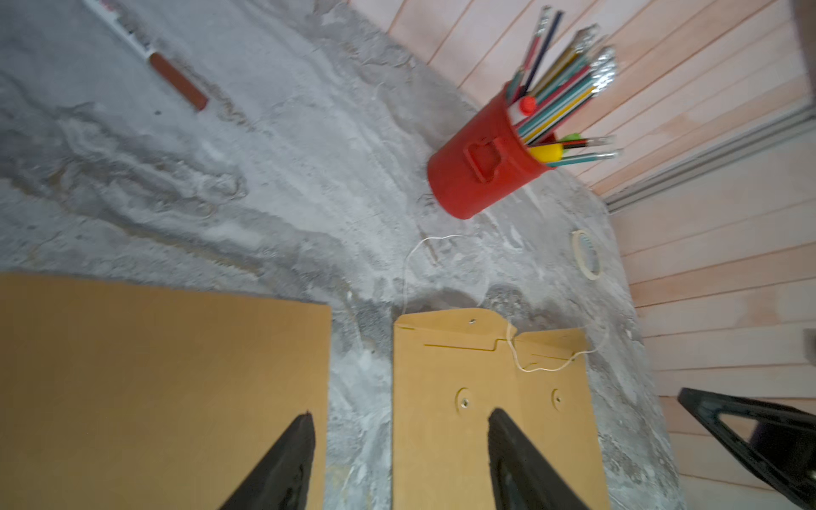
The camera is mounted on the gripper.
1. Please give the horizontal and the vertical move that line up the jaws with the marker at (168, 73). Answer in centimetres.
17.0 cm to the left / 10.9 cm up
2. If you want to line up with the stiff brown paper file bag at (457, 376), is it a left or a right move?
Right
3. What's the forward offset of the marker at (168, 73) from the fingertips along the tool axis in centimetres?
18.3 cm
4. If I'm looking through this camera, how far away is the stiff brown paper file bag at (457, 376) in centimetres?
28.2 cm
